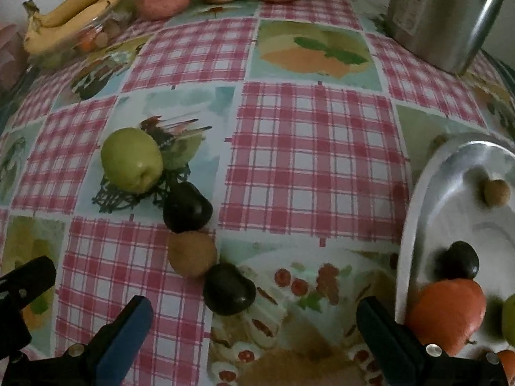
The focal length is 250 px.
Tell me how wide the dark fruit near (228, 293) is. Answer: Approx. 1.0 in
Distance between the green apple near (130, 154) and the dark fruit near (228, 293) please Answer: Approx. 3.8 in
